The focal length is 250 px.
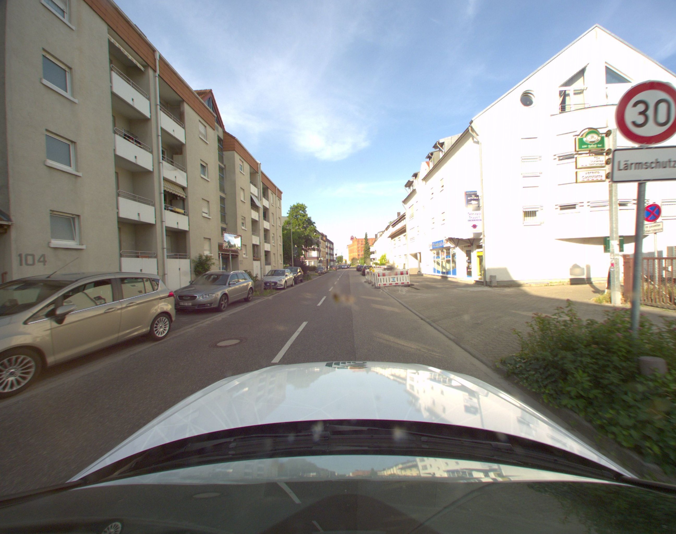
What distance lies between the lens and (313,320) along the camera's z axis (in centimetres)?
729

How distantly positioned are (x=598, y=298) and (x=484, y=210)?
24.8ft

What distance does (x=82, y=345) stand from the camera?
4119mm

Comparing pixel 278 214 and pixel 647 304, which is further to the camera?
pixel 278 214

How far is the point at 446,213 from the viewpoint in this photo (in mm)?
19881

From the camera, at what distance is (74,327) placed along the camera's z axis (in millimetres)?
4022

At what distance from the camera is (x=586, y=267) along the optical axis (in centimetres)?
1408

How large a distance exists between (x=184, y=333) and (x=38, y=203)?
7.39 meters

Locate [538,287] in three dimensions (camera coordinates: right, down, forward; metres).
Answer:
(9.95, 1.10, 12.83)

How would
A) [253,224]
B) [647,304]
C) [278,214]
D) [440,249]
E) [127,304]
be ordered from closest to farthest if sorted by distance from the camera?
[127,304]
[647,304]
[440,249]
[253,224]
[278,214]

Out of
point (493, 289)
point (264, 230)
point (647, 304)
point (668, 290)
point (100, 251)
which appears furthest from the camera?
point (264, 230)

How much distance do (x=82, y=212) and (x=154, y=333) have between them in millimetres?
7984

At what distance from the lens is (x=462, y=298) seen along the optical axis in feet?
34.7

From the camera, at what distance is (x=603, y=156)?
8.24 feet

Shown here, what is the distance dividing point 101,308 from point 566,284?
18.2m

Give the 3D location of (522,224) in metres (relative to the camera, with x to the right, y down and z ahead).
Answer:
(10.09, -2.24, 14.17)

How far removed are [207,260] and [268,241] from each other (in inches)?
647

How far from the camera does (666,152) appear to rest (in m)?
2.60

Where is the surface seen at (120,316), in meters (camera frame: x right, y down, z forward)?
(-4.22, 0.96, 4.80)

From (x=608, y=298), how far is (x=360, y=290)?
35.2ft

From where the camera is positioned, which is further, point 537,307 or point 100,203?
point 100,203

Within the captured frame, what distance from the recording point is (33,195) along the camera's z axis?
8285mm

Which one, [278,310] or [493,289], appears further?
[493,289]
